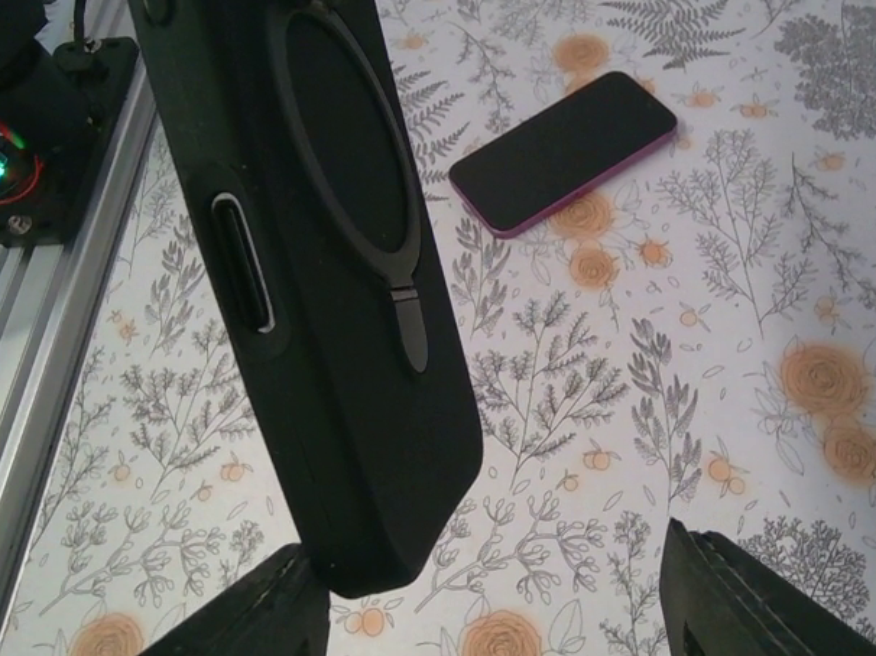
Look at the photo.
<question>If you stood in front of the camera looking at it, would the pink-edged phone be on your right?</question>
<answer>No</answer>
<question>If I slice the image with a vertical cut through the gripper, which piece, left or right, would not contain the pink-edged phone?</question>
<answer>Left</answer>
